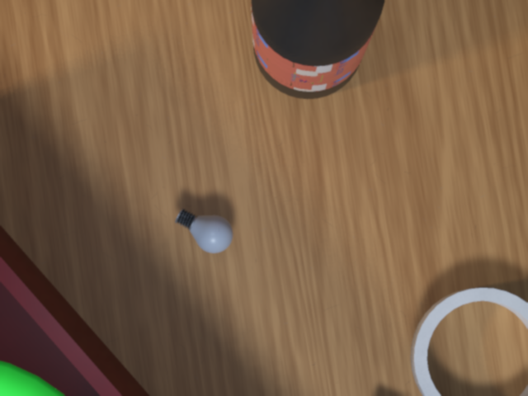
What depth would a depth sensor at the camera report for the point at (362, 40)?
I'd say 833 mm.
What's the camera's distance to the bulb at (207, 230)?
988 mm from the camera.
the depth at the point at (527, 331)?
Close to 1009 mm.
